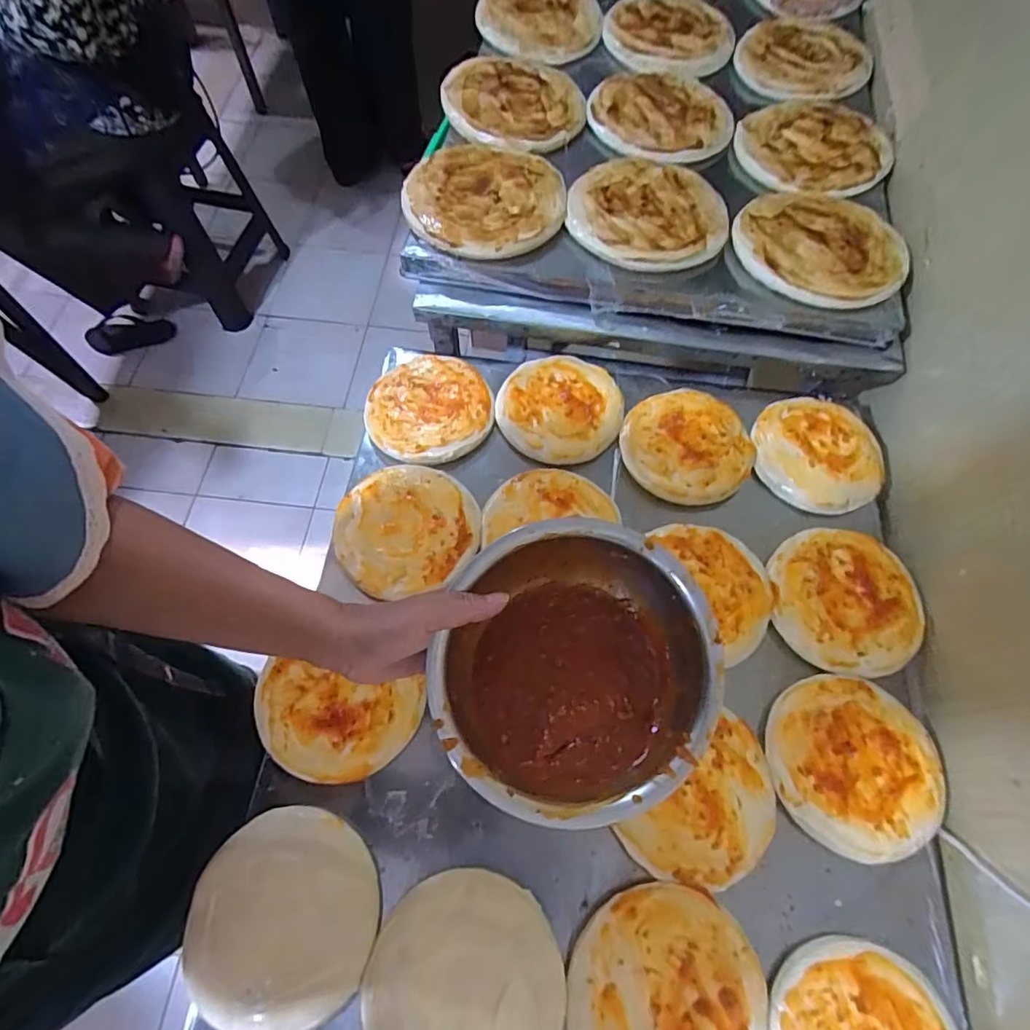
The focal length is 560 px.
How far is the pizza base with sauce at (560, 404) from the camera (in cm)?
65.9
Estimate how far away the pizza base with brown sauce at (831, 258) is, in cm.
67.4
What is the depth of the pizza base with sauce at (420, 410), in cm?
65.6
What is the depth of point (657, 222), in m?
0.682
